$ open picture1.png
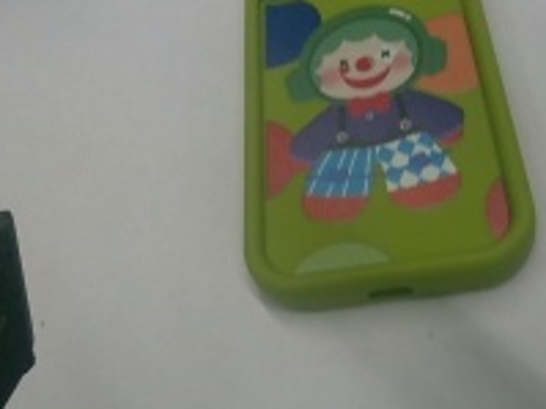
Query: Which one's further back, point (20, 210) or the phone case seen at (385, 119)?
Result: point (20, 210)
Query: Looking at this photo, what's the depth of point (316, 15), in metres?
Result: approx. 0.201 meters
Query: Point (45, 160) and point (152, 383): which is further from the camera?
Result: point (45, 160)
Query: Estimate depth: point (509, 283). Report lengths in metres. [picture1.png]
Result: approx. 0.149 meters
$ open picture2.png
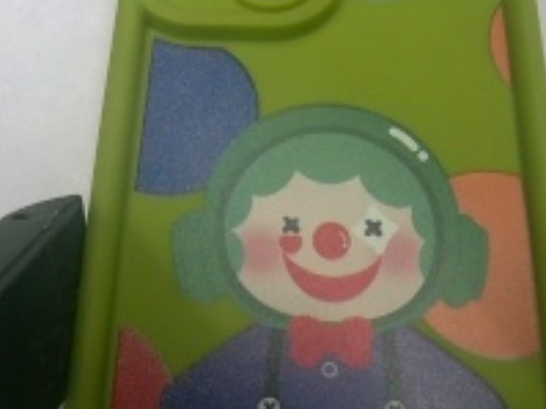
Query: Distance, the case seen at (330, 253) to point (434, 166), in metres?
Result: approx. 0.021 meters
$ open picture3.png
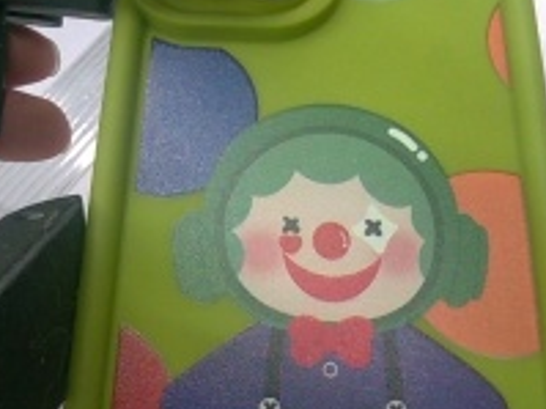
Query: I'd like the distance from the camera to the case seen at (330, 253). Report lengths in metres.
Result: approx. 0.083 meters
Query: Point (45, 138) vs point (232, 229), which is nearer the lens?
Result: point (232, 229)
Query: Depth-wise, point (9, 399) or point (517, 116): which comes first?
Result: point (9, 399)
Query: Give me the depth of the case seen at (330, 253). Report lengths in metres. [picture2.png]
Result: approx. 0.083 meters
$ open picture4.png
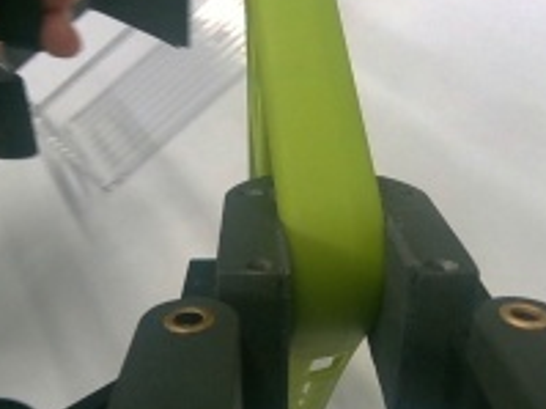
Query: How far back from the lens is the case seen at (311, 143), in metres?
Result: approx. 0.097 meters
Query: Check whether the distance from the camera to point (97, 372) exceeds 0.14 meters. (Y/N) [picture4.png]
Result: Y
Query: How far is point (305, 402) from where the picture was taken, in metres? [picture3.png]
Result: approx. 0.075 meters
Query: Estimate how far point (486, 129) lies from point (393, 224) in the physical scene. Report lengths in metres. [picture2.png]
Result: approx. 0.021 meters
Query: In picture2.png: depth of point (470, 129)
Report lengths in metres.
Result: approx. 0.089 meters
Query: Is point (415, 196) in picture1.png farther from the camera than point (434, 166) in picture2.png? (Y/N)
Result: Y
